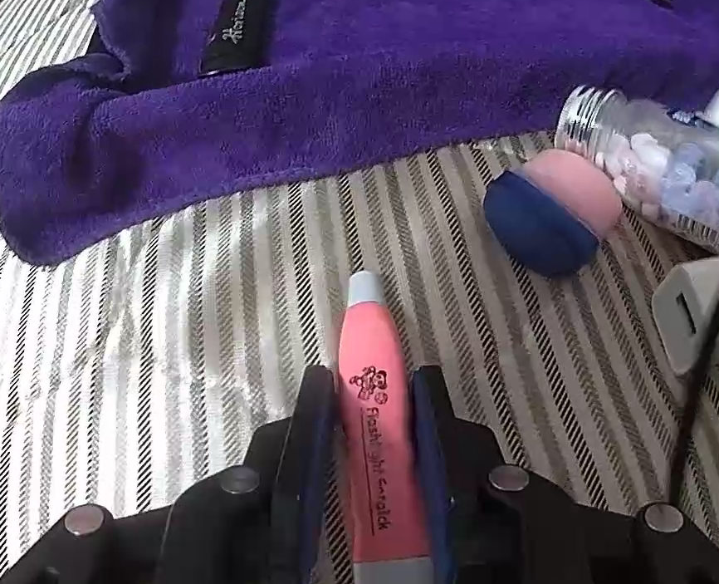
Q: Camera-to-pixel (31, 231) range?
A: In this image, the depth of pixel (31, 231) is roughly 13.7 centimetres.
Q: Along the viewing direction, how far away is pixel (87, 507)?
A: In this image, the depth of pixel (87, 507) is roughly 6.9 centimetres.
Q: Guess how far pixel (535, 444) is from the lens.
A: The estimated depth of pixel (535, 444) from the camera is 12.0 centimetres.
Q: Tell me: pixel (232, 525) or pixel (682, 95), which is nearer the camera?
A: Depth-wise, of pixel (232, 525) and pixel (682, 95), the nearer is pixel (232, 525).
Q: Depth estimate for pixel (307, 503), please.
A: The distance between the camera and pixel (307, 503) comes out to 7.8 centimetres.
